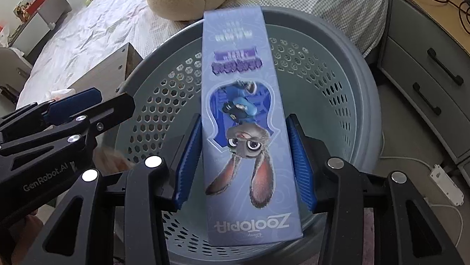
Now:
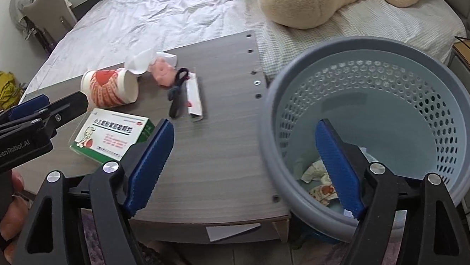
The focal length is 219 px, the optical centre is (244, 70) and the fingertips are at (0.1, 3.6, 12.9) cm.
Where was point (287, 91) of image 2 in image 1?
[136, 102]
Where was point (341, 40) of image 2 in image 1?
[196, 25]
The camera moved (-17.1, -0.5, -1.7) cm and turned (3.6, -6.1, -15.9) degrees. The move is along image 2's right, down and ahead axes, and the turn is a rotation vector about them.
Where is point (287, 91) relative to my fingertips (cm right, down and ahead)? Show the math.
Match in image 1: (136, 102)
Lens distortion: too large to triangulate
Estimated depth ≈ 26.6 cm
Right of the camera = (x - centre x) * depth / focal length = (287 - 244) * 26.6 / 219 = 5.2 cm
Down from the camera = (y - centre y) * depth / focal length = (91 - 70) * 26.6 / 219 = 2.6 cm
From the fingertips = (right, down, depth) - fingertips = (5.2, 2.6, 26.6) - (0.1, 3.6, 12.9) = (5.1, -1.0, 13.7) cm
If I closed now, would that point be between the fingertips? no
